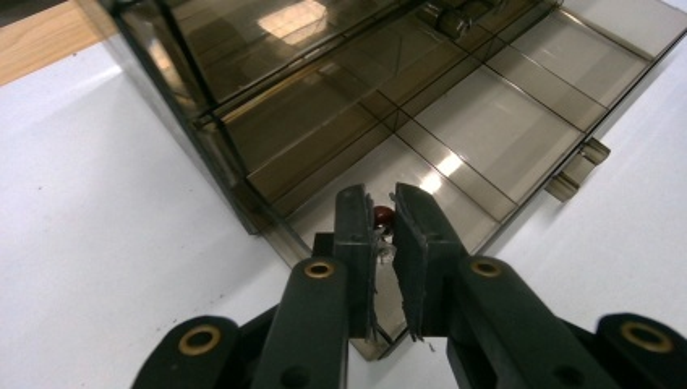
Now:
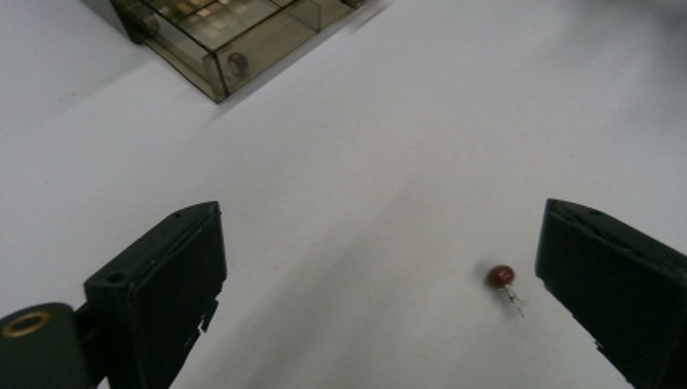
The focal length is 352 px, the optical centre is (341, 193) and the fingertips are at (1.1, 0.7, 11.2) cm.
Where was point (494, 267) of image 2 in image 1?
out of view
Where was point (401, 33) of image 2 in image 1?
[621, 230]
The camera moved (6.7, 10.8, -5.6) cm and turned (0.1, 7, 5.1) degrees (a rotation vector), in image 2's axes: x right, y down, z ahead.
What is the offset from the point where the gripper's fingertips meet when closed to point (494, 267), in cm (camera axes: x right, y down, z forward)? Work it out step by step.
In image 1: out of view, so can't triangulate
Estimated depth ≈ 14.0 cm
Right of the camera = (x − centre x) × depth / focal length = (494 − 341) × 14.0 / 352 = 6.1 cm
Down from the camera = (y − centre y) × depth / focal length = (267 − 193) × 14.0 / 352 = 2.9 cm
Offset = (right, down, depth) − fingertips = (6.1, 2.9, 14.0) − (1.1, 0.7, 11.2) = (5.0, 2.2, 2.8) cm
Would closing now pinch that exact spot? no
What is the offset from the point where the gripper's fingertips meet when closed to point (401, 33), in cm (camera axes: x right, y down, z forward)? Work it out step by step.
In image 1: (621, 230)
Lens distortion: small
Without the rotation = (621, 230) rotated by (-0.1, -7, -5.1) degrees = (559, 206)
Parallax in y = 206 − 33 = 173 px
Pixels from centre = 206 − 193 = 13 px
Depth = (focal length × move down − pixels from centre × move ahead) / parallax = (352 × 10.8 − 13 × (-5.6)) / 173 = (3801.6 − (-72.8)) / 173 = 3874.4 / 173 = 22.4 cm
Right of the camera = (x − centre x) × depth / focal length = (401 − 341) × 22.4 / 352 = 3.8 cm
Down from the camera = (y − centre y) × depth / focal length = (33 − 193) × 22.4 / 352 = -10.2 cm
Offset = (right, down, depth) − fingertips = (3.8, -10.2, 22.4) − (1.1, 0.7, 11.2) = (2.7, -10.9, 11.2) cm
Would closing now pinch that exact spot? no
